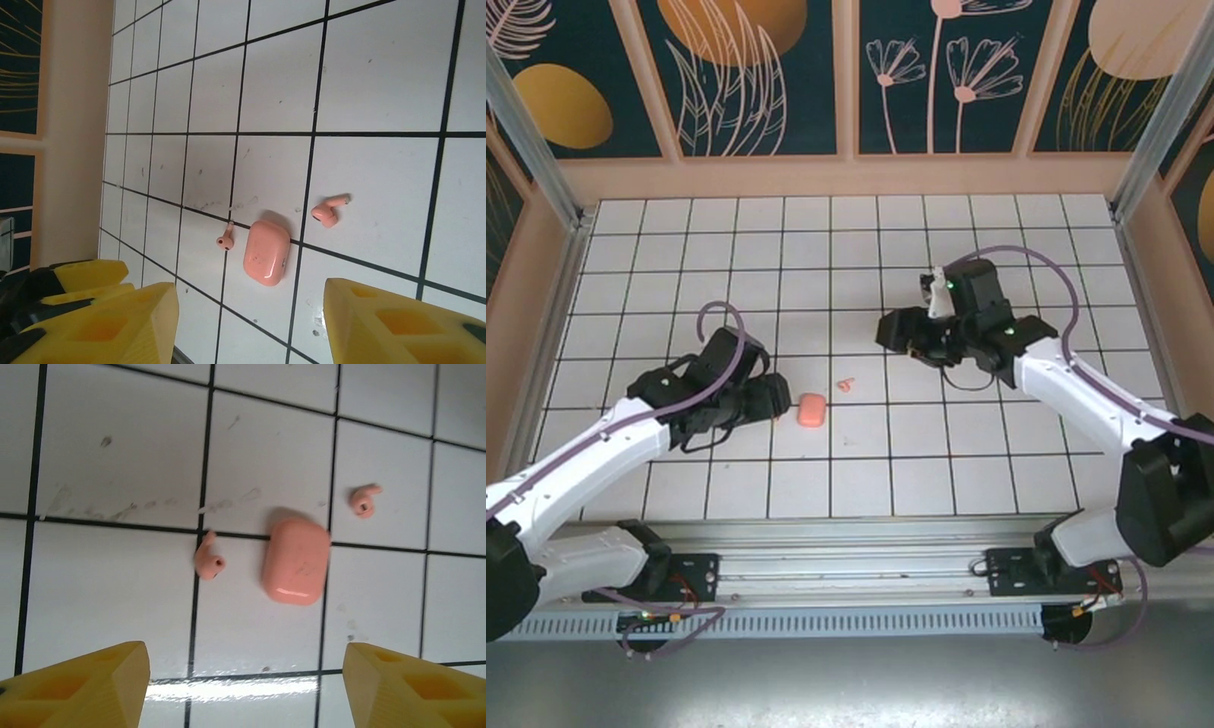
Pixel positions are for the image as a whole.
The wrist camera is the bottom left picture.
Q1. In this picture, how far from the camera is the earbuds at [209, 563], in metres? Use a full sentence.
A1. Along the camera's viewing axis, the earbuds at [209, 563] is 0.189 m out.

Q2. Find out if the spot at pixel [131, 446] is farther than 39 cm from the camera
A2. No.

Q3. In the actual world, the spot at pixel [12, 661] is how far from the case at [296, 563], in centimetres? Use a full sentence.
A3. Between the spot at pixel [12, 661] and the case at [296, 563], the distance is 18.0 cm.

